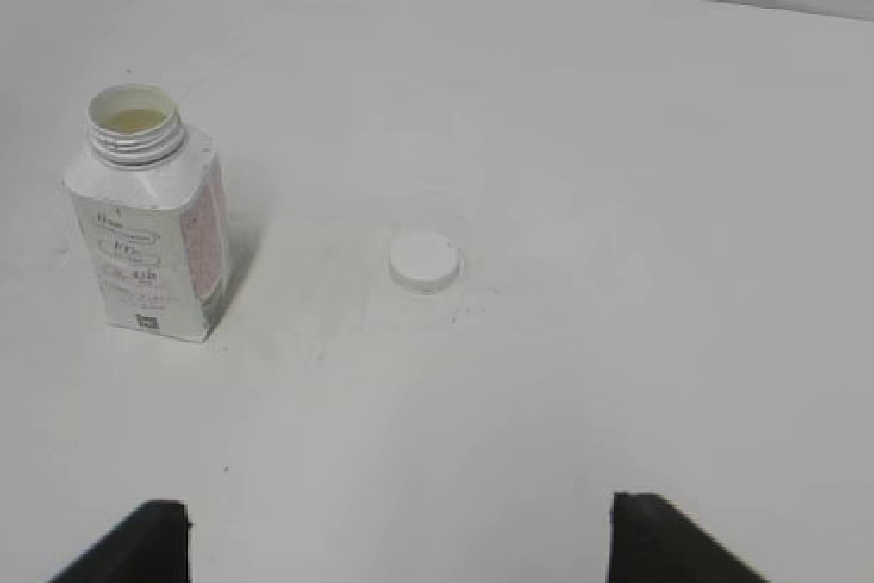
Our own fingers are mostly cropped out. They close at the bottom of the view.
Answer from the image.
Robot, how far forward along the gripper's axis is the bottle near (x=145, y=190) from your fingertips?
10.4 inches
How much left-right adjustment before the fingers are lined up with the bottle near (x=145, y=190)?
left by 4.1 inches
